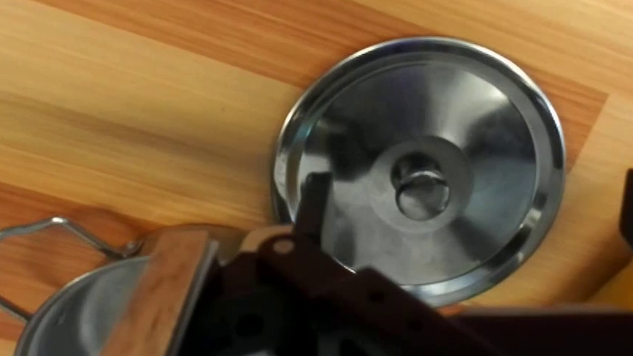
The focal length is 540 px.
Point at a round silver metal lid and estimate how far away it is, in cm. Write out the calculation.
Pixel: (444, 130)
Opposite edges: (296, 101), (553, 220)
Size in pixels = sqrt((553 - 296)^2 + (220 - 101)^2) = 283 px
True size: about 9.8 cm
Depth = focal length * true size / size in pixels = 540 * 9.8 / 283 = 18.7 cm
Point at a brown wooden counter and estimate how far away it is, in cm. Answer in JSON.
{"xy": [105, 34], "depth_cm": 15.9}
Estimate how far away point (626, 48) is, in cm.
17.2
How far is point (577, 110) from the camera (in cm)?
17.7
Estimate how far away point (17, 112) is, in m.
0.164
